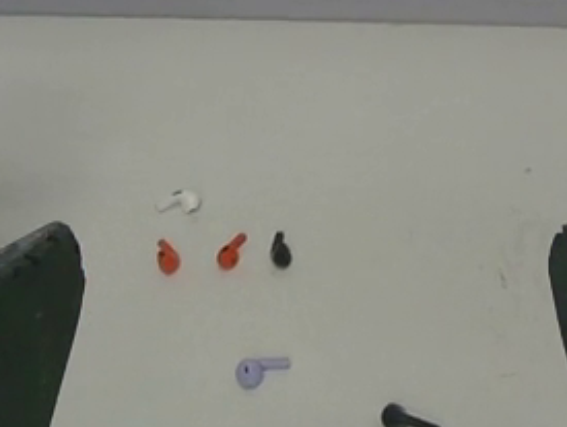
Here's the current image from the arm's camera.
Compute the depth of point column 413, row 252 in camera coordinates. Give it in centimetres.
53.4 cm.

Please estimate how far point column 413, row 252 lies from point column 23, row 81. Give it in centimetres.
41.7 cm.

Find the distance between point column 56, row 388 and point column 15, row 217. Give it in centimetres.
50.7 cm.

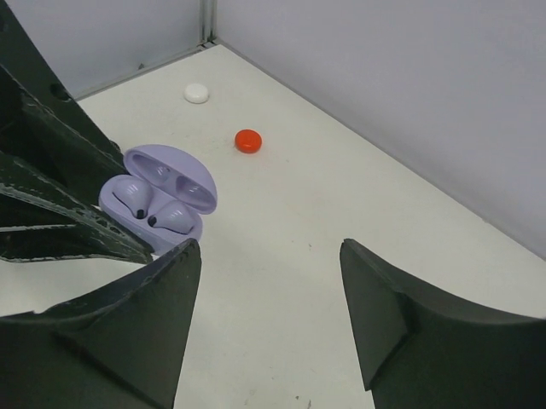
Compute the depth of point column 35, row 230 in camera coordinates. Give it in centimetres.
16.4 cm.

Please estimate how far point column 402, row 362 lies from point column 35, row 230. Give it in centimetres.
17.4 cm.

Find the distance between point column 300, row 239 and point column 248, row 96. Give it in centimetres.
34.9 cm.

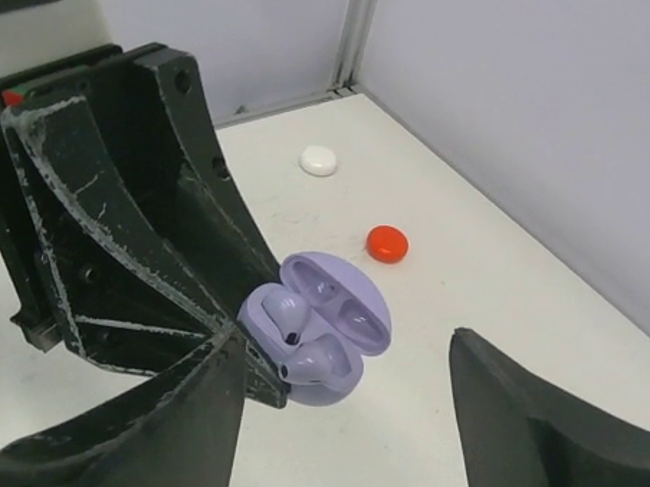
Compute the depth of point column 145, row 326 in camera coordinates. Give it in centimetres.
19.9 cm.

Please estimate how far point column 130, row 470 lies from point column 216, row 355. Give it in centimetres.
4.9 cm.

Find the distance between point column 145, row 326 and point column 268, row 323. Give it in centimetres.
4.5 cm.

